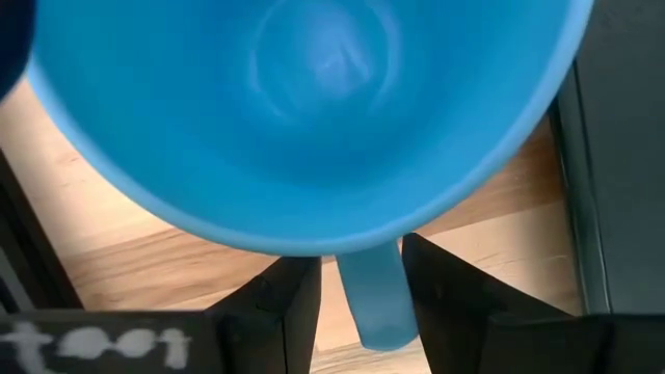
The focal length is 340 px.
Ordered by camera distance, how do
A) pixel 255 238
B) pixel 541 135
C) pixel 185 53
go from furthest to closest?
pixel 541 135 → pixel 185 53 → pixel 255 238

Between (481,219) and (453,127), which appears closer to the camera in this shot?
(453,127)

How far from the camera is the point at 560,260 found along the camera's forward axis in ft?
0.50

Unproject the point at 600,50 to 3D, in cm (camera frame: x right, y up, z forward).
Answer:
(10.3, 5.5, 12.9)

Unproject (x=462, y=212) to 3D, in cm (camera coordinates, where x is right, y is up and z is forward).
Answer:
(5.7, -1.0, 14.9)

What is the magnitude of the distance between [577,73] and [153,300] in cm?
21.2

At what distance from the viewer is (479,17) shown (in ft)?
0.25

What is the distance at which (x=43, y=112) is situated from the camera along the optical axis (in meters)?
0.14

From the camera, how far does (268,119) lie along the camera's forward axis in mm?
128

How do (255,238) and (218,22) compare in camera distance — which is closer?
(255,238)

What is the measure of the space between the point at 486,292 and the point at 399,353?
0.12 meters

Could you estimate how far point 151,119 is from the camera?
0.238 feet

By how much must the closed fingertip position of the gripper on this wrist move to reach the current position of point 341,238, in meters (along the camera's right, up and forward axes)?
(-0.009, 0.011, -0.051)

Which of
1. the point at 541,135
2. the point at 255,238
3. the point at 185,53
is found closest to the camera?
the point at 255,238

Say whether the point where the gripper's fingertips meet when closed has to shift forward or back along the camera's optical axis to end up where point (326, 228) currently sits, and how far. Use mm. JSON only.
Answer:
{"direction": "back", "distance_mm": 46}

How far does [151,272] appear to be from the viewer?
15.9 centimetres

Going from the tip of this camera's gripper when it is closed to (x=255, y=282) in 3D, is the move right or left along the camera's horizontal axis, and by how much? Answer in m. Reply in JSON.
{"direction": "left", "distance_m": 0.027}

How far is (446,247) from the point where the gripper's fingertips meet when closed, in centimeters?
6.0

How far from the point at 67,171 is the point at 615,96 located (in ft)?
0.77

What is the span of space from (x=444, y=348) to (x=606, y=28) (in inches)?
5.35

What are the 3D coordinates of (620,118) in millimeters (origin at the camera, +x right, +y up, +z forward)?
(116, 29, 135)

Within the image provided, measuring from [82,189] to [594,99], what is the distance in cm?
22.2

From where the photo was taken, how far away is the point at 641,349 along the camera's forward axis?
3.7 cm

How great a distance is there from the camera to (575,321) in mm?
42

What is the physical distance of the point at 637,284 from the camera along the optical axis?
0.498 ft
